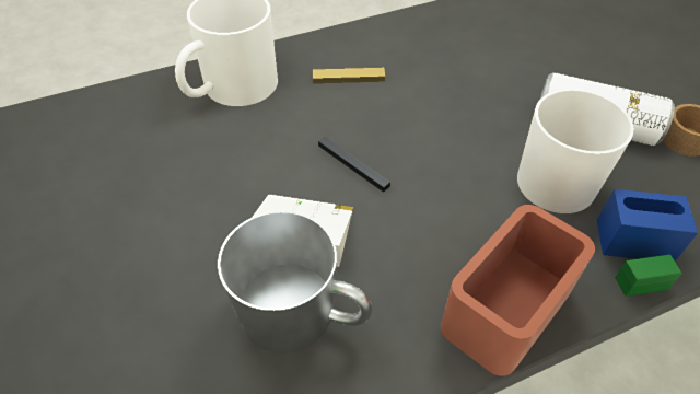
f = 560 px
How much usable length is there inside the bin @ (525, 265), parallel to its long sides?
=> approximately 10.5 cm
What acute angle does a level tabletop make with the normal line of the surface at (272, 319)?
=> approximately 2°
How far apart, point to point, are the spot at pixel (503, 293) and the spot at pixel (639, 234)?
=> approximately 13.5 cm
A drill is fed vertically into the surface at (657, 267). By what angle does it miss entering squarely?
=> approximately 0°
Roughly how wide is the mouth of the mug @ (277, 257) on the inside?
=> approximately 8.9 cm
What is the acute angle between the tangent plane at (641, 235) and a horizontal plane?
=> approximately 90°
